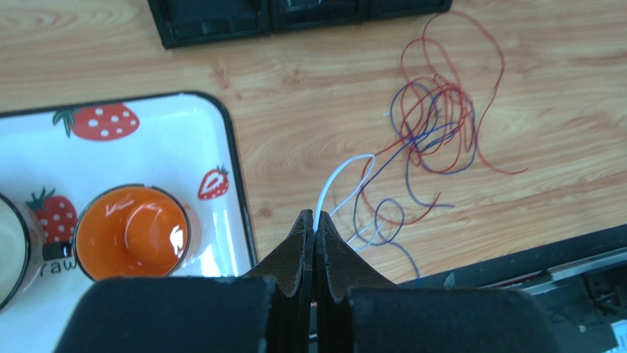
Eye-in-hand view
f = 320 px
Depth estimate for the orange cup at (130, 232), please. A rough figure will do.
Estimated at 33 centimetres.
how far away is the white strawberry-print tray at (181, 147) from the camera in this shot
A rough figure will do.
About 36 centimetres from the camera.
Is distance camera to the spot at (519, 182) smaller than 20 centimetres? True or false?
false
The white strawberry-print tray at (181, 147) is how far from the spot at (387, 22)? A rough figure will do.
That's roughly 32 centimetres.
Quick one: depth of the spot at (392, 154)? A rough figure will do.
Approximately 41 centimetres.
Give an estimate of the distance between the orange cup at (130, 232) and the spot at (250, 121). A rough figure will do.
18 centimetres
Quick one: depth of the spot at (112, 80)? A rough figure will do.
Roughly 36 centimetres from the viewpoint.
